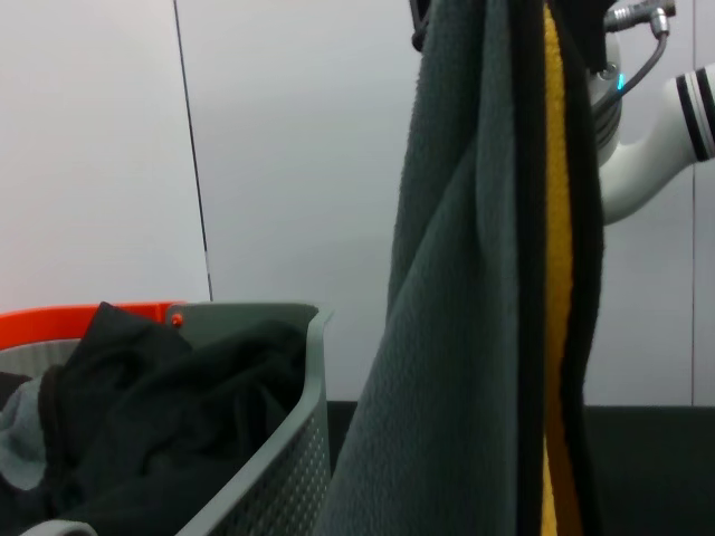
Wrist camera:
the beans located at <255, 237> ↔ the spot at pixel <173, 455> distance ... not in this picture
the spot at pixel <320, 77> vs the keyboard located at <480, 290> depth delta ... not found
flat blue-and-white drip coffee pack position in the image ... no flat blue-and-white drip coffee pack in this image
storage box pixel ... <303, 448>
